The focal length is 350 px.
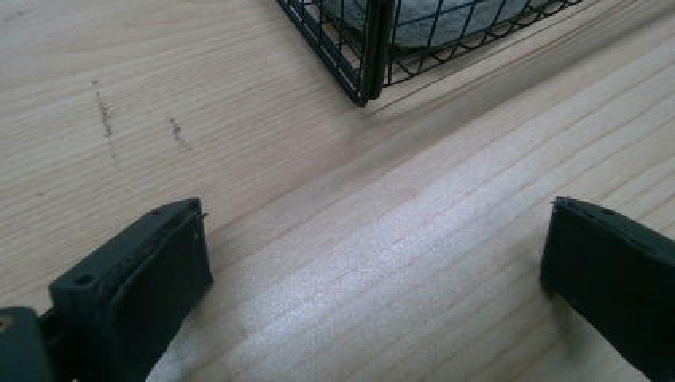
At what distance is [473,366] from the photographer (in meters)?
0.086

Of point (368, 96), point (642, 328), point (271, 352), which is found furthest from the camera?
point (368, 96)

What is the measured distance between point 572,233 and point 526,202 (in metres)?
0.031

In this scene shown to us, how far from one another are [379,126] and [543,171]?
5.5 cm

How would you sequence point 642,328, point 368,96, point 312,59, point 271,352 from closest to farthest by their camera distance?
1. point 642,328
2. point 271,352
3. point 368,96
4. point 312,59

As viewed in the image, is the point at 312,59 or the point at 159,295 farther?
the point at 312,59

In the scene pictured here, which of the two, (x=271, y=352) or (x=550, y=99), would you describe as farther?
(x=550, y=99)

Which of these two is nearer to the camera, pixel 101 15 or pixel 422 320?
pixel 422 320

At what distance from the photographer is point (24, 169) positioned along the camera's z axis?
113 mm

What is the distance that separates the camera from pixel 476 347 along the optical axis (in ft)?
0.290

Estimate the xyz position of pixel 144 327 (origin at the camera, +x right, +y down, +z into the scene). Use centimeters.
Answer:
(-3.6, 2.5, 6.3)

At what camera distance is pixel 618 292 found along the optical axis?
0.068 metres

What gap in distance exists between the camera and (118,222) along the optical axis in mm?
105

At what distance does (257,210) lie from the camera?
0.348ft

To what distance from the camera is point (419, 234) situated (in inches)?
4.03

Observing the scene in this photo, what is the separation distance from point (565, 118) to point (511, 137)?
0.074ft

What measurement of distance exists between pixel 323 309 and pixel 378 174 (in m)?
0.045

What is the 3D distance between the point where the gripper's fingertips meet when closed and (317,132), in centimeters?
3.3

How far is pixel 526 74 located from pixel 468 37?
0.027 meters

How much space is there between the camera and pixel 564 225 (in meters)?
0.078

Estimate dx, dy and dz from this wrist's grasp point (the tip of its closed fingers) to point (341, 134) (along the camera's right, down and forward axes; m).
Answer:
(-0.008, -0.027, 0.005)

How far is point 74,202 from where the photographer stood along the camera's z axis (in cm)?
10.7

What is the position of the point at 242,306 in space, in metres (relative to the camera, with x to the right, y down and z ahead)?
(-0.026, 0.031, 0.094)

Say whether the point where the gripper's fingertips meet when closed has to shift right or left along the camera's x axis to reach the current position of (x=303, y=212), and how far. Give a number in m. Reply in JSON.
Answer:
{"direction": "left", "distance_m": 0.020}

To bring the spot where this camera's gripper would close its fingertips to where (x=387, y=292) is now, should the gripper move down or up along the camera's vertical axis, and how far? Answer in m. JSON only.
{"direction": "down", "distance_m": 0.020}

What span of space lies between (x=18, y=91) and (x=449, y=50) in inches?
6.46

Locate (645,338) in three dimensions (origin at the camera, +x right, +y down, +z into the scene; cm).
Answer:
(5.8, 2.8, 6.4)
